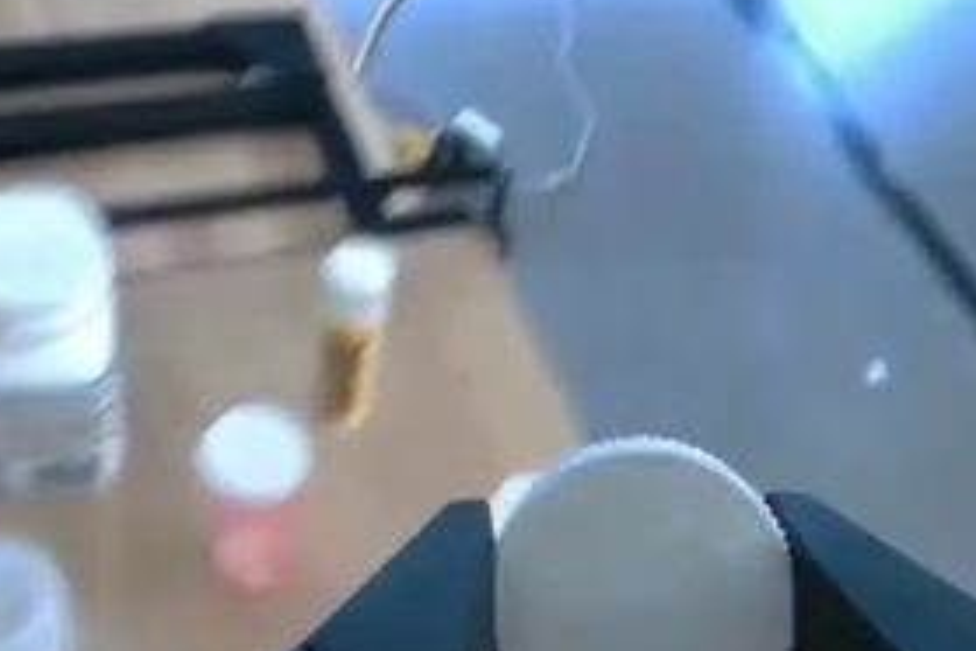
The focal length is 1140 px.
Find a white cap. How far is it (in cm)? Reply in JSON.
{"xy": [250, 456], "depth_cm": 28.1}
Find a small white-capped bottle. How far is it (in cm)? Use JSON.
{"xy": [26, 250], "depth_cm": 27.5}
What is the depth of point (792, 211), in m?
1.96
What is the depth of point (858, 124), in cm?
214.2
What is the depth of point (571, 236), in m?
1.80
